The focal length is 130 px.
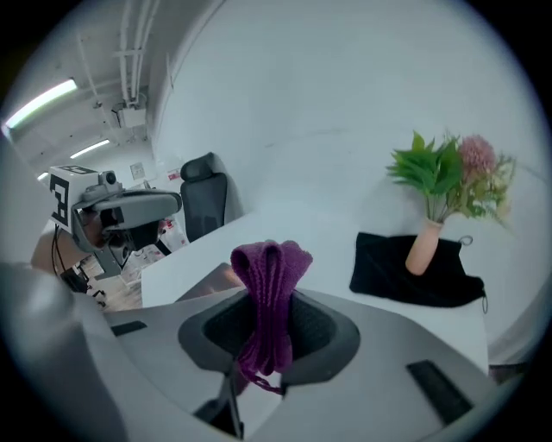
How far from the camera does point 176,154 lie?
119.4 cm

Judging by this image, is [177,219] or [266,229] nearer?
[266,229]

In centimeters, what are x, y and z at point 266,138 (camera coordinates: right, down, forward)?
(-3.0, -34.0, 47.2)

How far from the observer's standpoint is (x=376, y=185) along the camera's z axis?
30.3cm

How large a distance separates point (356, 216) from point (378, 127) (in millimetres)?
266

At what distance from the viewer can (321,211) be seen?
0.46m

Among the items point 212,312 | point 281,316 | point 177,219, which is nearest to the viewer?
point 212,312

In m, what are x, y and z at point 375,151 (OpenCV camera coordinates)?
(0.268, -0.189, 0.268)

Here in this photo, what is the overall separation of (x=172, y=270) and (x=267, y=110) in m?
0.66

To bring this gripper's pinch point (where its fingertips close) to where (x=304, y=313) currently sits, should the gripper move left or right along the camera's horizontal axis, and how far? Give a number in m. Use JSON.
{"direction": "right", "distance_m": 0.027}

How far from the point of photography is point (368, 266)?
0.26 metres

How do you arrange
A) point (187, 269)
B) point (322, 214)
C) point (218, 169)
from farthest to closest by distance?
point (218, 169)
point (322, 214)
point (187, 269)

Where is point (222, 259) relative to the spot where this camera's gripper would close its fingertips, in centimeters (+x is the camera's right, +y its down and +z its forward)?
(-15.2, 5.9, 26.7)

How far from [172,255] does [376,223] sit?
28.47 inches

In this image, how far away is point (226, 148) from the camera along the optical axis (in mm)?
665

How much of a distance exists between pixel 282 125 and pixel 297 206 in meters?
0.32

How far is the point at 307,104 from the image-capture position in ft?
1.04

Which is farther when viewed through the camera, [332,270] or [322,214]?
[322,214]

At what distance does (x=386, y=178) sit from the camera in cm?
27.7

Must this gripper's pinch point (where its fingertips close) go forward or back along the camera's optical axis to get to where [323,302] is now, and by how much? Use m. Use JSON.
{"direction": "back", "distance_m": 0.032}

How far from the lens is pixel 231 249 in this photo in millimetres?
417

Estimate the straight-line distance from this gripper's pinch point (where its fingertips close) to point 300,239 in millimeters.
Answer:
321

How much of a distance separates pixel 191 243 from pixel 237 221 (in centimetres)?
23.1

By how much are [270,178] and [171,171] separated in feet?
4.36

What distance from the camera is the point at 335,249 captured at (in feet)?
1.14

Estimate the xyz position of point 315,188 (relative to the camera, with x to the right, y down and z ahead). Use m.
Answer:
(0.144, -0.120, 0.439)

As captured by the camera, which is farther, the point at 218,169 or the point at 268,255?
the point at 218,169
